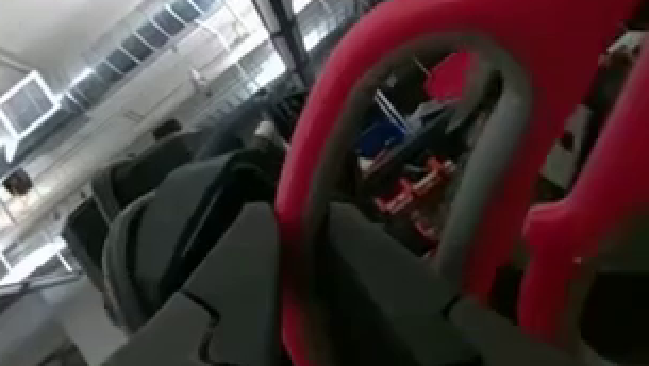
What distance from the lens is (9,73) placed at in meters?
3.554

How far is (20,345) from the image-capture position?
4.605 metres

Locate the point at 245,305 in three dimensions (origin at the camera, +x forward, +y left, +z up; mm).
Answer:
(72, 8, -13)

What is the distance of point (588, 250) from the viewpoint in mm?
105

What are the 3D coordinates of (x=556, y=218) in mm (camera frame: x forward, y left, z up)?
(105, -33, -5)

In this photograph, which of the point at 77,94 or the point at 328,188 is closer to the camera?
the point at 328,188

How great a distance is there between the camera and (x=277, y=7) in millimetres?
3758

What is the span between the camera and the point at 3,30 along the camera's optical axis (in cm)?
324.7

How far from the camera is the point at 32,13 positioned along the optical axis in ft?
10.857

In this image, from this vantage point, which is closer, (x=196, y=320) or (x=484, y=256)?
(x=196, y=320)

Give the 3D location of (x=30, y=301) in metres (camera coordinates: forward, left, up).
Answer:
(4.718, 2.076, -0.842)

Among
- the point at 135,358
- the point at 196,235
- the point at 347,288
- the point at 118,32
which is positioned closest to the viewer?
the point at 135,358

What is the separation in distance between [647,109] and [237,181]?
0.104 metres

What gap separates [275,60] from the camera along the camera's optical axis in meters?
4.610

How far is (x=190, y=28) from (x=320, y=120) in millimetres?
4124

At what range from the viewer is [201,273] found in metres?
0.080

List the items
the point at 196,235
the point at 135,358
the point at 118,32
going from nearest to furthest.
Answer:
the point at 135,358 < the point at 196,235 < the point at 118,32

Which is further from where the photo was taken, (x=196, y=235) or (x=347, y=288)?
(x=196, y=235)

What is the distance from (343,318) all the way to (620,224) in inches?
1.68

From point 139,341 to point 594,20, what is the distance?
2.57 inches

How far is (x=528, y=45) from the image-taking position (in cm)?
9.0

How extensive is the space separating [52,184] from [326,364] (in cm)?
476.5

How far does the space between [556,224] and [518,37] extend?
3.0cm
